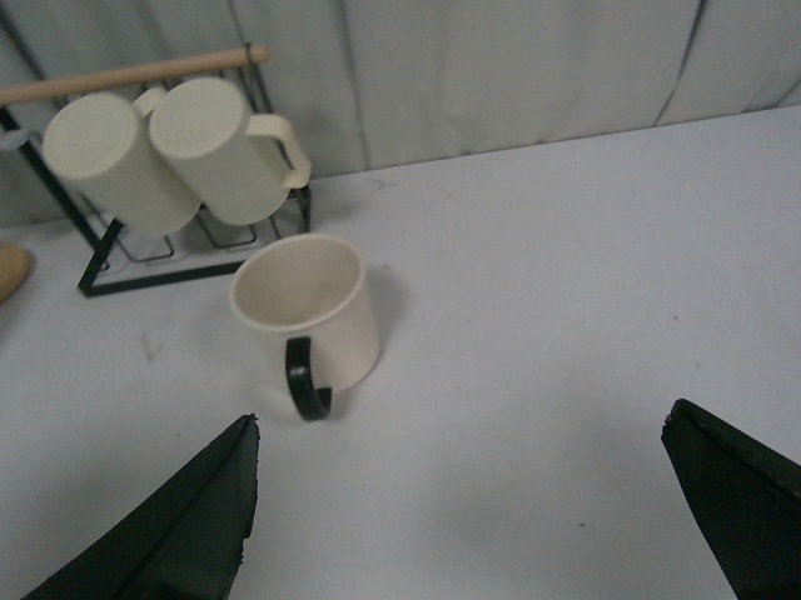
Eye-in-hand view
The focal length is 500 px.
<question>100mm of clearance, enough for the cup seen at (298,293)? True or false?</question>
<answer>true</answer>
<question>What is the real-world size of the cup seen at (298,293) at its longest? Give it in mm.</question>
<answer>121mm</answer>
